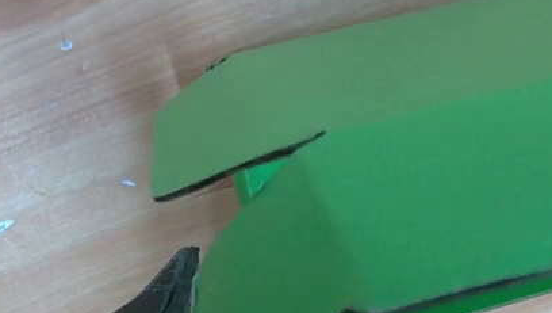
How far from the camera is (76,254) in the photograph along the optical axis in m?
0.16

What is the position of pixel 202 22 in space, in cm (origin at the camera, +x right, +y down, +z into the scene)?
(-2.0, -3.6, 15.9)

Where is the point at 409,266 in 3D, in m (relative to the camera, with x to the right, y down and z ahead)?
(0.020, 0.017, 0.089)

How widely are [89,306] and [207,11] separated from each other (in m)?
0.09

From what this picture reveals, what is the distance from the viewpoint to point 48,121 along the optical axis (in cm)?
15.5

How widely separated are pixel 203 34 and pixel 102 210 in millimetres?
57

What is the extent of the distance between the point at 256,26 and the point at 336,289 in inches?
3.56

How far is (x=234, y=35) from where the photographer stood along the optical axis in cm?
16.1

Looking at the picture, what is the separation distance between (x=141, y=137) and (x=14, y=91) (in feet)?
0.12

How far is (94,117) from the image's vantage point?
6.20 inches

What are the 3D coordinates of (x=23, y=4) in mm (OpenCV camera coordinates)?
(-65, -39, 149)

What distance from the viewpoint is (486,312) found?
0.19 meters

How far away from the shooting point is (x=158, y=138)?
152 millimetres

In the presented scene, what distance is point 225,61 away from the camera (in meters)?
0.16

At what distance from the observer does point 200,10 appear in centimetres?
15.8

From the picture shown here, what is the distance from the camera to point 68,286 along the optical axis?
165 millimetres
